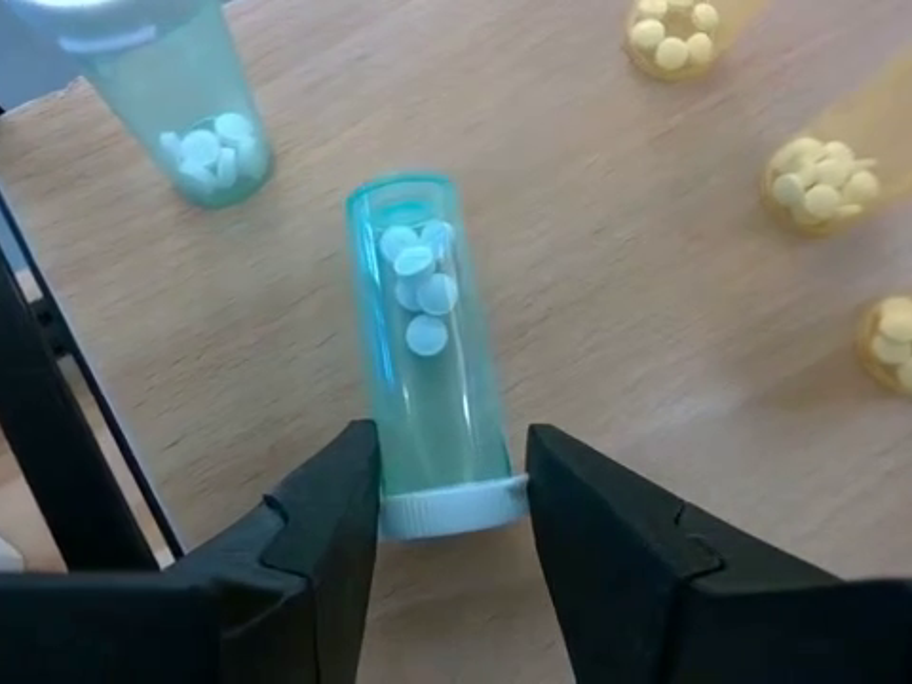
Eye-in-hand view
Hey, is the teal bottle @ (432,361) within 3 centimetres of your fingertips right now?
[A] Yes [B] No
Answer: A
